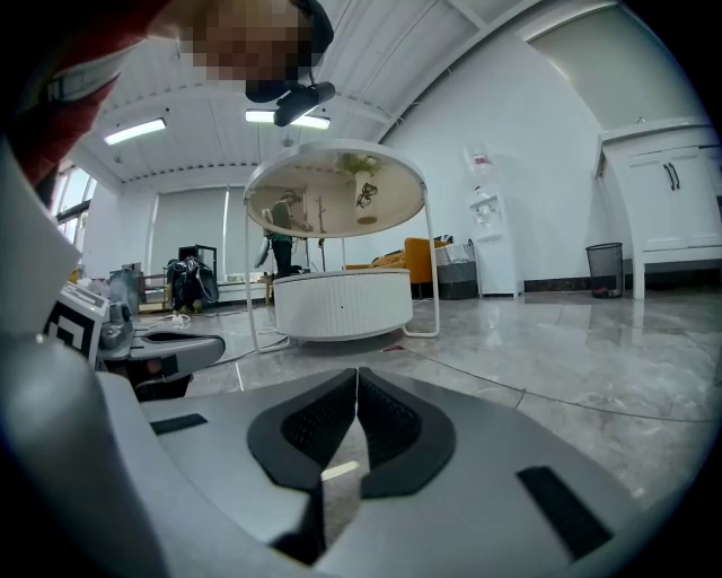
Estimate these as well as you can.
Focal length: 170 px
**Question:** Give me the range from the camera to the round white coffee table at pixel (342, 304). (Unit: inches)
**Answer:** ~14.3 in

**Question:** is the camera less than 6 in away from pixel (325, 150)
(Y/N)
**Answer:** N

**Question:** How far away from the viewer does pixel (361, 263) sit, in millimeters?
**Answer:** ~3543 mm

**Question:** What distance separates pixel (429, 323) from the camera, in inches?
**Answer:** ~24.4 in

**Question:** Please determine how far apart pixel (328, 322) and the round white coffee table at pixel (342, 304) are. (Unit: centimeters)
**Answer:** ~4.9 cm

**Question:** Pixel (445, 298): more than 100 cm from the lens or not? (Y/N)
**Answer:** Y

